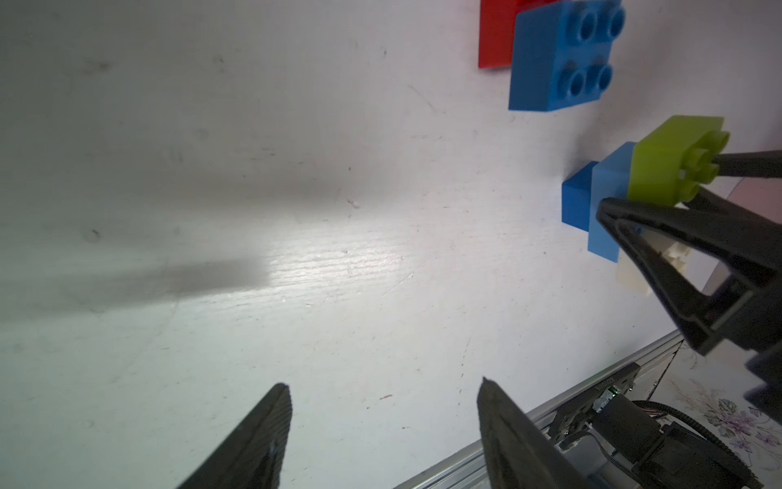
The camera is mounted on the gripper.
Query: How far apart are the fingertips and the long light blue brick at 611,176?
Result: 0.164 metres
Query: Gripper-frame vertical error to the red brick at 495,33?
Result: 0.108 metres up
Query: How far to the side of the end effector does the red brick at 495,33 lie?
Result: 0.044 metres right
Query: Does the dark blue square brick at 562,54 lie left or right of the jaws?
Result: right
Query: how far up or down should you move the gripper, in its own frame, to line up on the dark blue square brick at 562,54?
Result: 0.100 metres up
